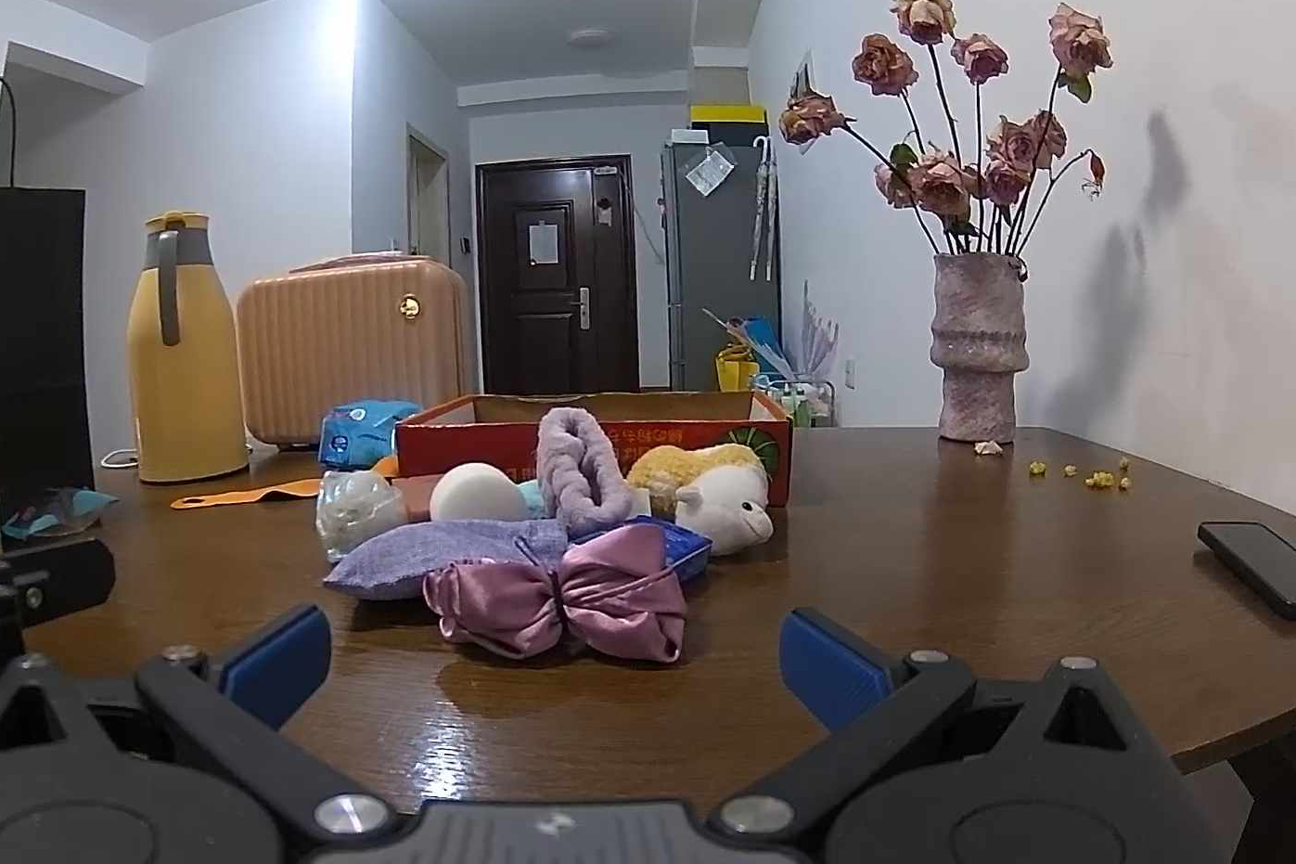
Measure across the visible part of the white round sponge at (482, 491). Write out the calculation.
Physical span ≈ 5.5 cm
Edges: (432, 491), (519, 491)
Span in pixels = 519 - 432 = 87 px
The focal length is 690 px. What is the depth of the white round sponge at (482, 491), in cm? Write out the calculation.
Depth = focal length * physical span / span in pixels = 690 * 5.5 / 87 = 43.6 cm
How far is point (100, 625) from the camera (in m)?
0.33
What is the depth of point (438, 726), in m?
0.25
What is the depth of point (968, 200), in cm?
60.9
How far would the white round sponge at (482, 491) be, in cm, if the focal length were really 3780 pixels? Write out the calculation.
Depth = focal length * physical span / span in pixels = 3780 * 5.5 / 87 = 239.0 cm
